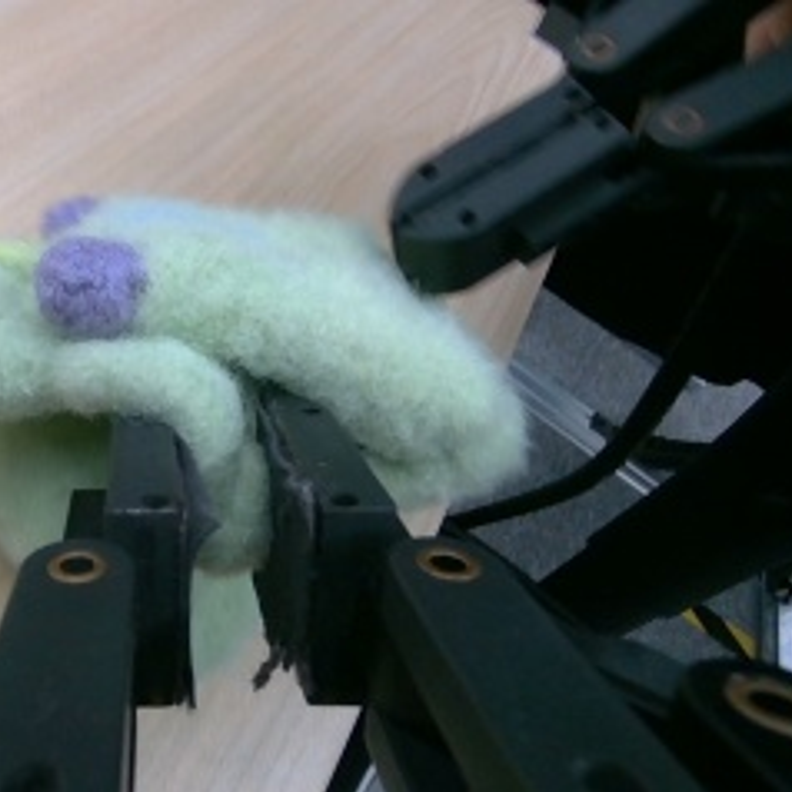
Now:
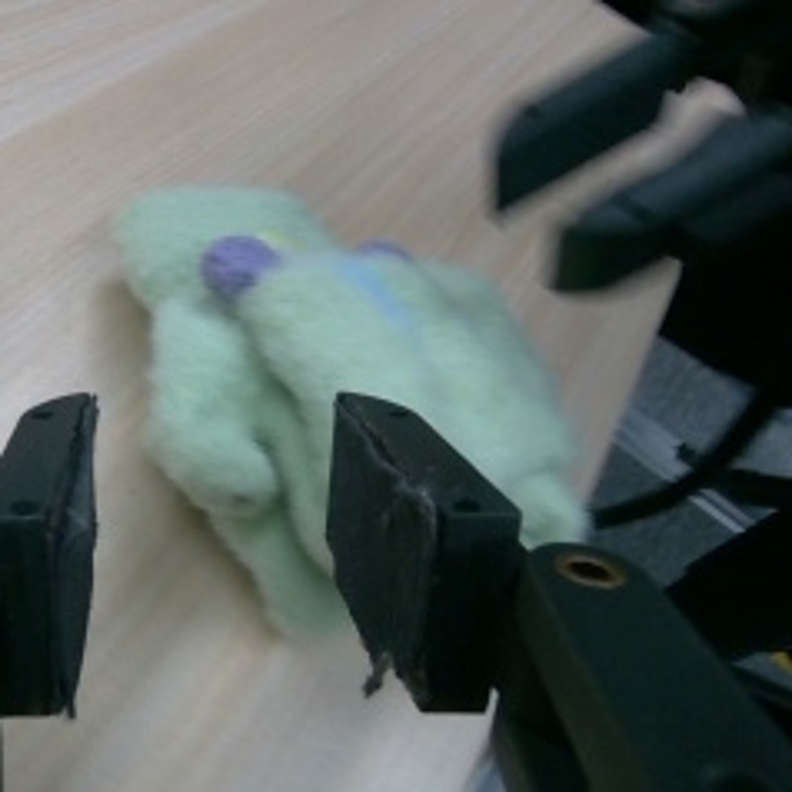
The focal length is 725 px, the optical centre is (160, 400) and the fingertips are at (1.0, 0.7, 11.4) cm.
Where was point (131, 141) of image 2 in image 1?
out of view
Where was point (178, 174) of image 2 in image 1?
[11, 139]
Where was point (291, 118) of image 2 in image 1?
[146, 80]
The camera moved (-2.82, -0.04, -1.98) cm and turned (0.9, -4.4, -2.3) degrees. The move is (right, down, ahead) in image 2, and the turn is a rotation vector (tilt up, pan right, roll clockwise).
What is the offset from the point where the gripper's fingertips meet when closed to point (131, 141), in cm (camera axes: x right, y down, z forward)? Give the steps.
Match in image 1: out of view, so can't triangulate
Depth ≈ 22.2 cm
Right of the camera = (x - centre x) × depth / focal length = (131 - 160) × 22.2 / 725 = -0.9 cm
Down from the camera = (y - centre y) × depth / focal length = (141 - 400) × 22.2 / 725 = -7.9 cm
From the fingertips = (right, down, depth) - fingertips = (-0.9, -7.9, 22.2) - (1.0, 0.7, 11.4) = (-1.9, -8.6, 10.8) cm
Between the fingers? no
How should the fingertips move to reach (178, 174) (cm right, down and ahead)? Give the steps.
Match in image 1: (11, 139)
Lens distortion: small
Corrected for the turn = (11, 139) rotated by (-0.9, 4.4, 2.3) degrees = (79, 150)
Shift in x = 79 - 178 = -99 px
Pixels from centre = 79 - 160 = -81 px
Depth = (focal length × move right - pixels from centre × move ahead) / shift = (725 × (-2.82) - (-81) × (-1.98)) / (-99) = (-2044.5 - 160.38) / (-99) = -2204.88 / (-99) = 22.3 cm
Right of the camera = (x - centre x) × depth / focal length = (178 - 160) × 22.3 / 725 = 0.6 cm
Down from the camera = (y - centre y) × depth / focal length = (174 - 400) × 22.3 / 725 = -7.0 cm
From the fingertips = (right, down, depth) - fingertips = (0.6, -7.0, 22.3) - (1.0, 0.7, 11.4) = (-0.4, -7.7, 10.9) cm
Between the fingers? no
